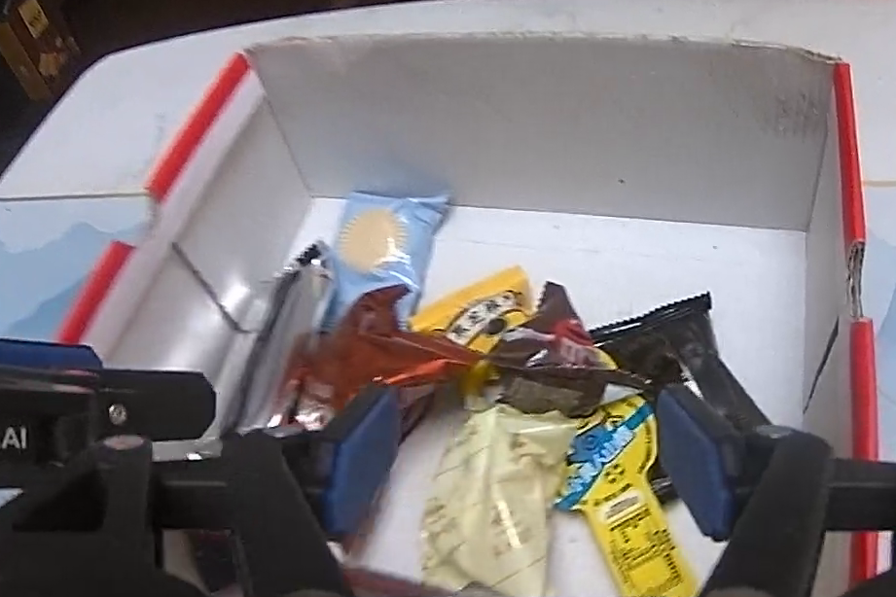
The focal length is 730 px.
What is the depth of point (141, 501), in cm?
7.2
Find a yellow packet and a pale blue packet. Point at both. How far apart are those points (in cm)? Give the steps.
Yellow packet: pixel (607, 488), depth ≈ 26.1 cm
Pale blue packet: pixel (380, 247), depth ≈ 35.6 cm
Gap across the image ≈ 13.7 cm
Depth gap = 35.6 − 26.1 = 9.5 cm
Total distance = √(gap across the image² + depth gap²) = √(13.7² + 9.5²) = 16.7 cm
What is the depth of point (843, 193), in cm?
23.0
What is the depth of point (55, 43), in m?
1.980
